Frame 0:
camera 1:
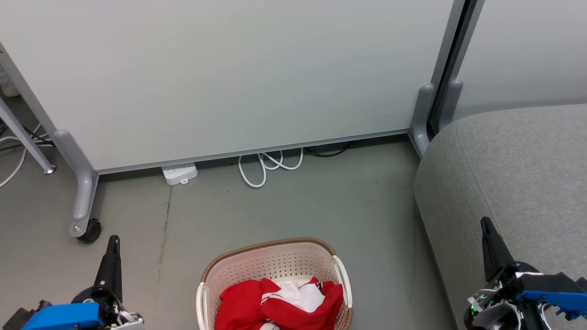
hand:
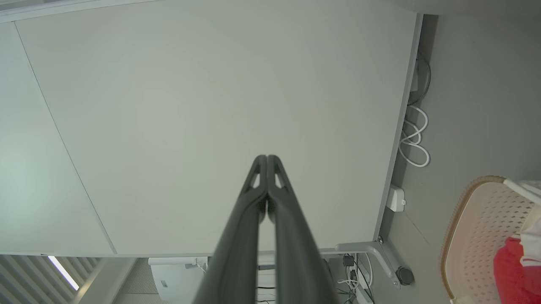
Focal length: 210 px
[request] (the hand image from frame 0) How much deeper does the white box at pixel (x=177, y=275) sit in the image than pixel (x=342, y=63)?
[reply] 45.9 cm.
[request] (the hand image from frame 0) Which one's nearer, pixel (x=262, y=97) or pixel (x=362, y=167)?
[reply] Pixel (x=262, y=97).
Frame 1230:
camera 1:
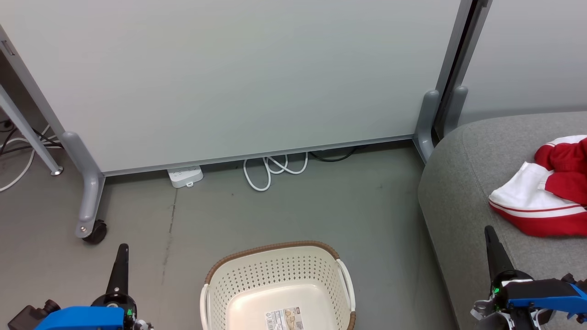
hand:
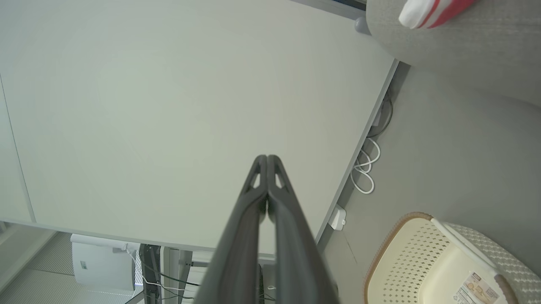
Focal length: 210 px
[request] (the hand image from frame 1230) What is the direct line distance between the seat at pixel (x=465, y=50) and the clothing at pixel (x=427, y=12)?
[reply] 6.9 cm.
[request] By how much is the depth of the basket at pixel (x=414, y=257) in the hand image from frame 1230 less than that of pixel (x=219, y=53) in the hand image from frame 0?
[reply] 13.4 cm.
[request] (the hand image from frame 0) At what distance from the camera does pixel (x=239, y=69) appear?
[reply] 60.9 cm.
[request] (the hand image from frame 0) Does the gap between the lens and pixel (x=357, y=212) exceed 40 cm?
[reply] Yes.
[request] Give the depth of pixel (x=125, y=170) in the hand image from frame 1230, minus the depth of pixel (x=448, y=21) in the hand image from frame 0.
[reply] 17.6 cm.
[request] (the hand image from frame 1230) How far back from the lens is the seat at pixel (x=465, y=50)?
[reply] 19.7 cm.
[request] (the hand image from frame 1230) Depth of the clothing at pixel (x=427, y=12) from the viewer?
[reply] 17.0 cm.
